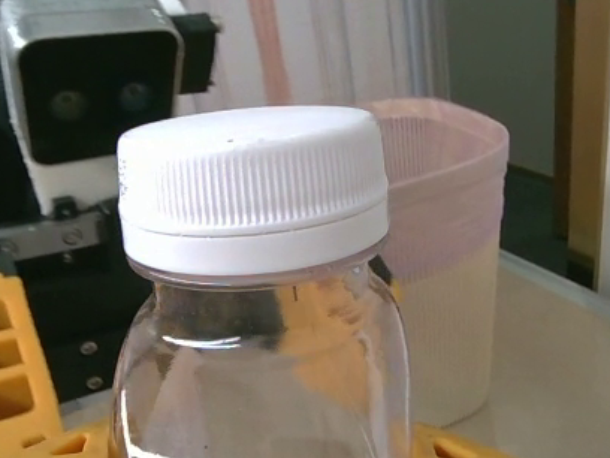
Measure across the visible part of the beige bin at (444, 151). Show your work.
Actual span ≈ 34.1 cm
Edge pixels: (436, 100), (467, 415)
Span in the image = √((467 − 436)² + (415 − 100)²) = 317 px
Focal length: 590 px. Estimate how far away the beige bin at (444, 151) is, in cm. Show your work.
Distance = focal length × actual span / span in the image = 590 × 34.1 / 317 = 63.5 cm
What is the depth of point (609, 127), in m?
0.76
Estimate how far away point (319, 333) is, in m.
0.07
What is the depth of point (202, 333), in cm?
7.7
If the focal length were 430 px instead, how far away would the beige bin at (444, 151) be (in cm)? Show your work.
Distance = focal length × actual span / span in the image = 430 × 34.1 / 317 = 46.3 cm
